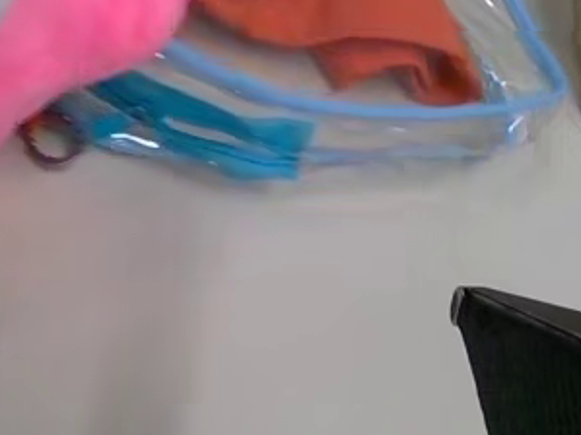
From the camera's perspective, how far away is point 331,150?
244mm

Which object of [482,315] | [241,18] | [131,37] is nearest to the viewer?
[482,315]

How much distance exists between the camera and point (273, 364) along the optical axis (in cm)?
19.9

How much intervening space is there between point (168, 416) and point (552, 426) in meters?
0.11

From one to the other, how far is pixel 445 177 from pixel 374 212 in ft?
0.13

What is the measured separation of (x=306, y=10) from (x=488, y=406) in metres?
0.18

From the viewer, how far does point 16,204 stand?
0.611 ft

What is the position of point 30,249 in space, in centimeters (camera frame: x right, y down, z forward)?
(-6.3, 0.8, 18.2)

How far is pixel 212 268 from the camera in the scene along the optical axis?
20.6 centimetres

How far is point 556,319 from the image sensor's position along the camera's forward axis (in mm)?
87

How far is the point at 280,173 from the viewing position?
0.22m

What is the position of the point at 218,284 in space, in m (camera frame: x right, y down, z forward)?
(-0.019, 0.018, 0.205)

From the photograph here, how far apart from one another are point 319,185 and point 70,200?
0.270ft

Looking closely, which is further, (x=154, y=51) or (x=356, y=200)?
(x=356, y=200)

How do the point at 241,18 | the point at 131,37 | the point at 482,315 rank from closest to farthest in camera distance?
the point at 482,315 → the point at 131,37 → the point at 241,18

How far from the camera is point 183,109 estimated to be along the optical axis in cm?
20.0

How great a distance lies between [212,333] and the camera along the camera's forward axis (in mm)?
195

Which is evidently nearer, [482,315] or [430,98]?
[482,315]

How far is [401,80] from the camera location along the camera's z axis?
0.937 ft

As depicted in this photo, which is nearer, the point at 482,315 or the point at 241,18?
the point at 482,315

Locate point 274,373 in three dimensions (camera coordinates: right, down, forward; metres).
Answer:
(-0.004, 0.040, 0.198)

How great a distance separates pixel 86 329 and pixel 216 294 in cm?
3.9

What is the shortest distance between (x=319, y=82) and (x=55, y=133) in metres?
0.10
